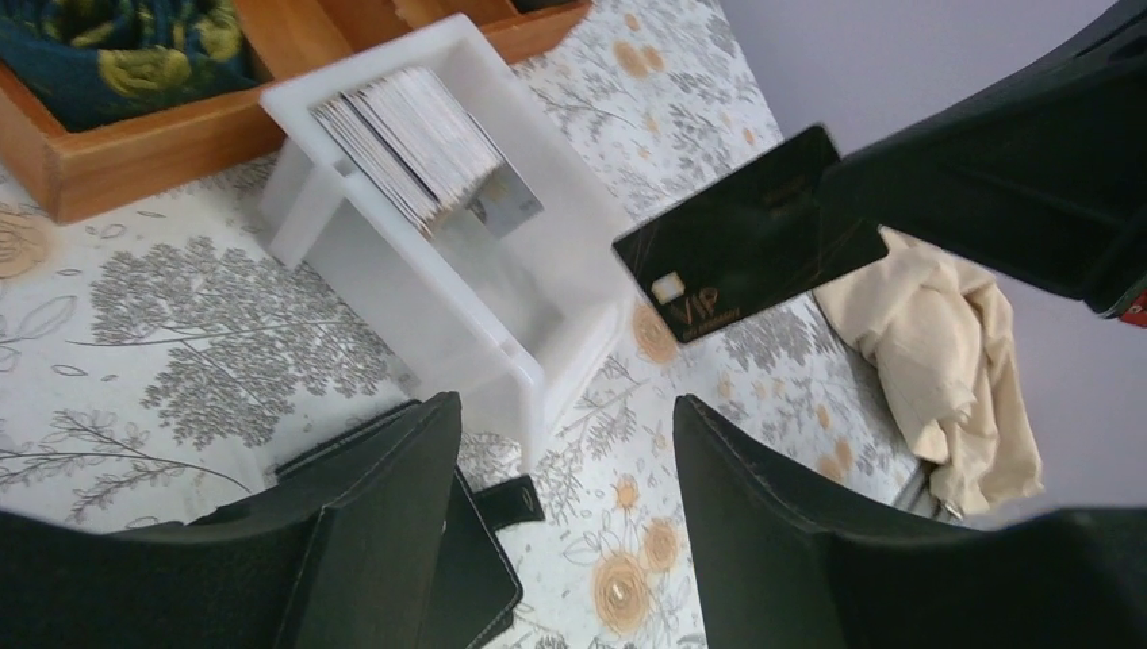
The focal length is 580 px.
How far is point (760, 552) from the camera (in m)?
0.082
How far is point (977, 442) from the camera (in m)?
0.630
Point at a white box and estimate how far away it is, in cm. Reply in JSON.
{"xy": [520, 377], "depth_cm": 22.6}
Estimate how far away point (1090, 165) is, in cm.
16.0
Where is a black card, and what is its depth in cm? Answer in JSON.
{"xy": [747, 246], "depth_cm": 20.9}
